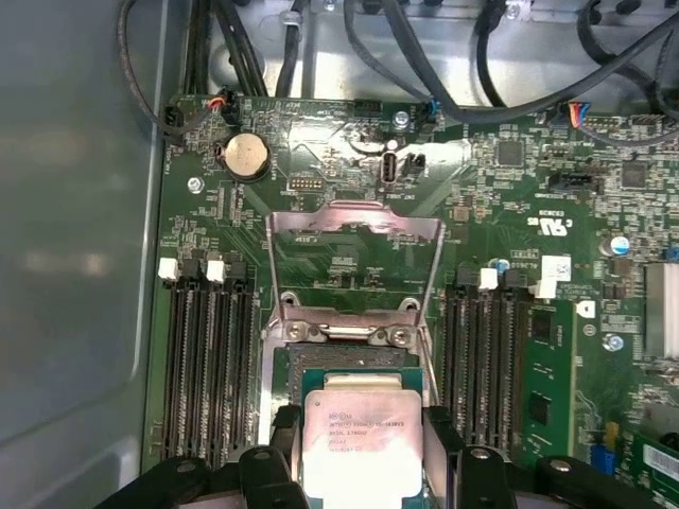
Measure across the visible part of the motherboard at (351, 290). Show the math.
True size ≈ 22.0 cm
Edge pixels: (158, 278), (662, 310)
Size in pixels = √((662 - 158)² + (310 - 278)²) = 505 px
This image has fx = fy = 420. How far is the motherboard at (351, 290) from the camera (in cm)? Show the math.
Depth = focal length × true size / size in pixels = 420 × 22.0 / 505 = 18.3 cm
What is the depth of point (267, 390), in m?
0.188
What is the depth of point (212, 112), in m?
0.199
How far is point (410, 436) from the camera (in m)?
0.151
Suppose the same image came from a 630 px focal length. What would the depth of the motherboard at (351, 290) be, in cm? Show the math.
Depth = focal length × true size / size in pixels = 630 × 22.0 / 505 = 27.4 cm
